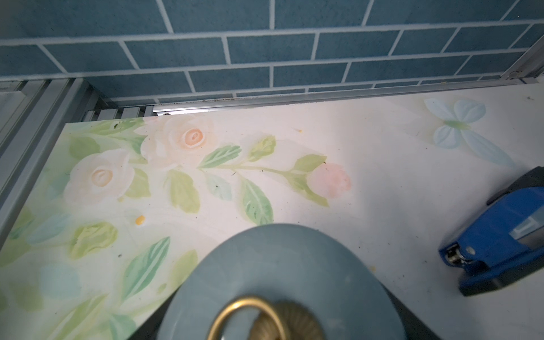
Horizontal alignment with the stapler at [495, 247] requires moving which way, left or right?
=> Looks like right.
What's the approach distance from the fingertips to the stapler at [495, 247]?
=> Estimated 4.6 cm.
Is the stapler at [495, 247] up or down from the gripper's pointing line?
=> Move down.
